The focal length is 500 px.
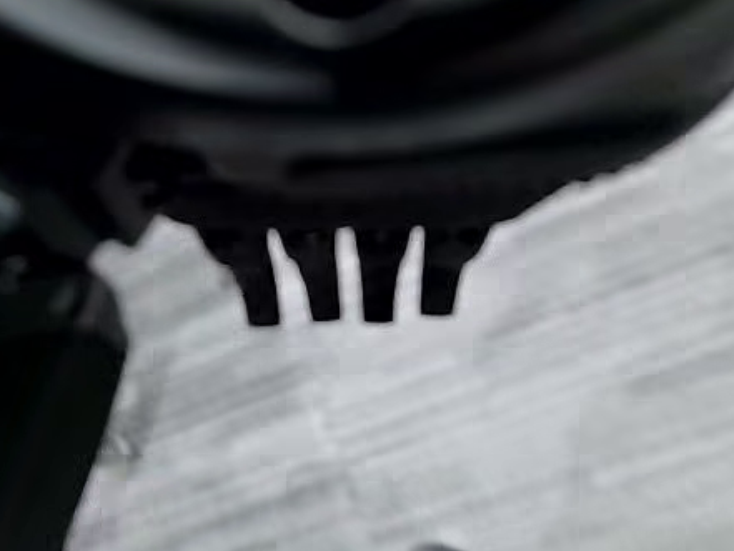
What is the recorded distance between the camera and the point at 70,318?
6.2cm

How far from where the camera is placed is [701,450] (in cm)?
53.8

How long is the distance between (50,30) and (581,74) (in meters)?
0.052

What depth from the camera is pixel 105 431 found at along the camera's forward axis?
73 mm

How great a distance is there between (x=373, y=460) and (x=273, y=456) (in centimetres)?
14.4

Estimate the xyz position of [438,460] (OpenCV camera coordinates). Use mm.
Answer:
(90, 231, 604)

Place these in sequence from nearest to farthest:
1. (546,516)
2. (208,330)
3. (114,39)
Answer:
1. (114,39)
2. (546,516)
3. (208,330)

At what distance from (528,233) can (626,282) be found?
13.1 centimetres

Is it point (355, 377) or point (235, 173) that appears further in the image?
point (355, 377)

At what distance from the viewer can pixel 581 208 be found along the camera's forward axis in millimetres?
653

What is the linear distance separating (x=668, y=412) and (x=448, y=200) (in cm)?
60.6

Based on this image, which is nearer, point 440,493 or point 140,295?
point 440,493

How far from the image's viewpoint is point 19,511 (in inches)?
2.33

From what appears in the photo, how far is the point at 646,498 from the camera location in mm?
537

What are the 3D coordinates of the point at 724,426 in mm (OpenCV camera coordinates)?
(395, 167, 539)

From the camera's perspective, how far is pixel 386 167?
0.206 ft

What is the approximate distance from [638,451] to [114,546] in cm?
73.3

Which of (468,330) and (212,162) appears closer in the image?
(212,162)

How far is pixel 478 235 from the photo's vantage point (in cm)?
12.6

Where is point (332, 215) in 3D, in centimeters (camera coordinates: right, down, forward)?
(-0.6, -0.9, 8.3)

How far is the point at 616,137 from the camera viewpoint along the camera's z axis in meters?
0.063

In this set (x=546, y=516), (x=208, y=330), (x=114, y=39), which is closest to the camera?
(x=114, y=39)

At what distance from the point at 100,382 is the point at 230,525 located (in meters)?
0.694
